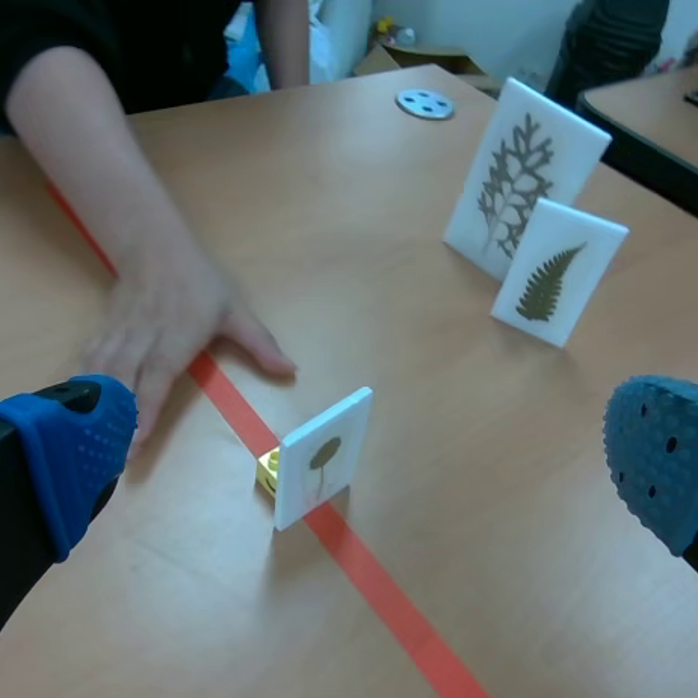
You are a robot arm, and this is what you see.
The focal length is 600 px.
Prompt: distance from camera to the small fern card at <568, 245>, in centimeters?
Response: About 42.9 cm

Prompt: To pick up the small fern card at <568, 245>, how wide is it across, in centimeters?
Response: About 6.3 cm

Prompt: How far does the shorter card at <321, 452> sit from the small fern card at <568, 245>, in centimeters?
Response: About 25.5 cm

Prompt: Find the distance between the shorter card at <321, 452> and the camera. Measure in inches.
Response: About 12.0 in

